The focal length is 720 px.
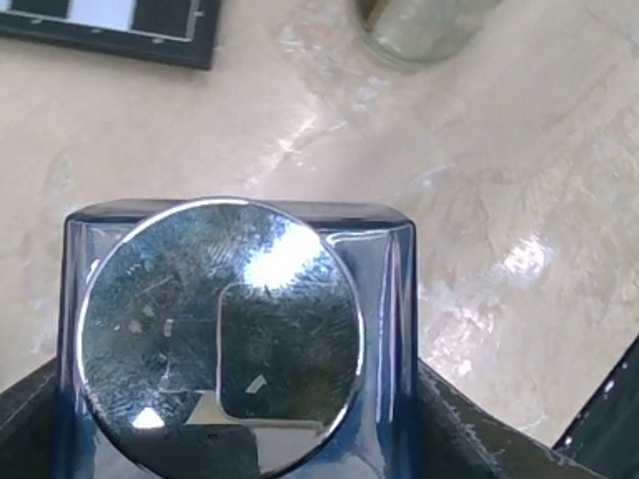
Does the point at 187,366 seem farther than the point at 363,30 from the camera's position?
No

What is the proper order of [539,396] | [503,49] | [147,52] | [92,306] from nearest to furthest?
[92,306]
[147,52]
[539,396]
[503,49]

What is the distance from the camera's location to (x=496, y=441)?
0.095m

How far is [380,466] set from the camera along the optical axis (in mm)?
117

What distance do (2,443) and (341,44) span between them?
1.292ft

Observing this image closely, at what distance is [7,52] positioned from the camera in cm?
42.1

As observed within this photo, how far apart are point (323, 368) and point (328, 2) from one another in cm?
38.8

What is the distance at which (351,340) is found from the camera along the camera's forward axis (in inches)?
4.23

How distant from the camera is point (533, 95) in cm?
46.7

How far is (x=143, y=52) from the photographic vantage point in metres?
0.413

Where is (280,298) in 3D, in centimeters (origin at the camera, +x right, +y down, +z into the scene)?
(-0.6, 0.9, 10.6)

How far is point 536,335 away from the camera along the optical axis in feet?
1.460

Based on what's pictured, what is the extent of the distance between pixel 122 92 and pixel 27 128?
2.37 inches

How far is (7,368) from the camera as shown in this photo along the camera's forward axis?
0.396m

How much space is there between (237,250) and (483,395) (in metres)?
0.358

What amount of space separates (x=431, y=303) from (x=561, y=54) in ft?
0.611

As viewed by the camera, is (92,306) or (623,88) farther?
(623,88)

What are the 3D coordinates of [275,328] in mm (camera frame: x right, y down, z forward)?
(-7, 13, 106)

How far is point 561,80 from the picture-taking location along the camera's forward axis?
472mm

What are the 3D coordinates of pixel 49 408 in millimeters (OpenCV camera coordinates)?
(-44, 27, 113)

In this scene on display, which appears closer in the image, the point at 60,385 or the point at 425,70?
the point at 60,385

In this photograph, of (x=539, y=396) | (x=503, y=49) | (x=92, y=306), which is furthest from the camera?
(x=503, y=49)

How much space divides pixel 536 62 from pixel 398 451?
1.324 ft
